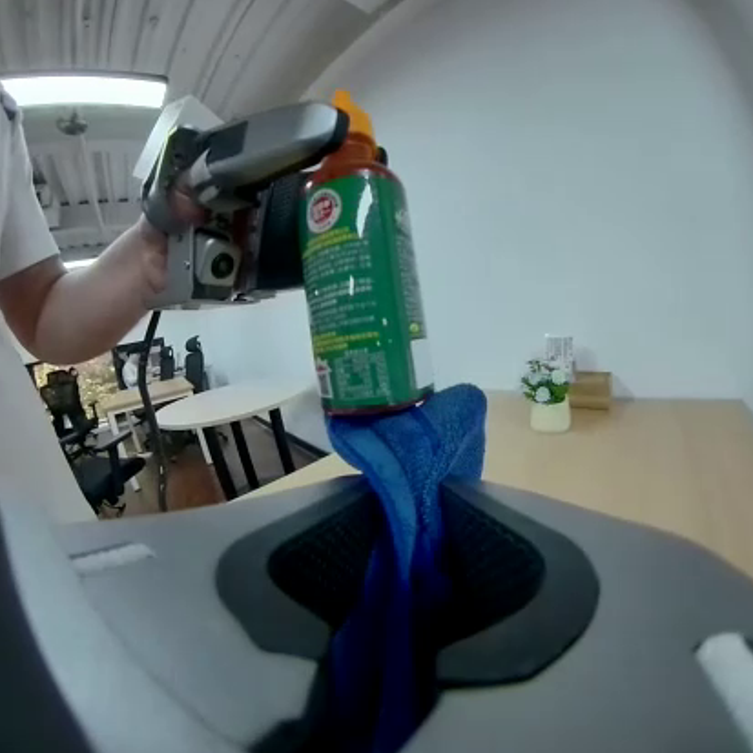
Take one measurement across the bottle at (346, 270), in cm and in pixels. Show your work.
Actual size ≈ 4.6 cm
Edge pixels: (303, 277), (414, 260)
Size in the image = sqrt((414 - 303)^2 + (277 - 260)^2) = 112 px
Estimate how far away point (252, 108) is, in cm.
166.0
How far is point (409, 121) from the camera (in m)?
1.034
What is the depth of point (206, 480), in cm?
205.7
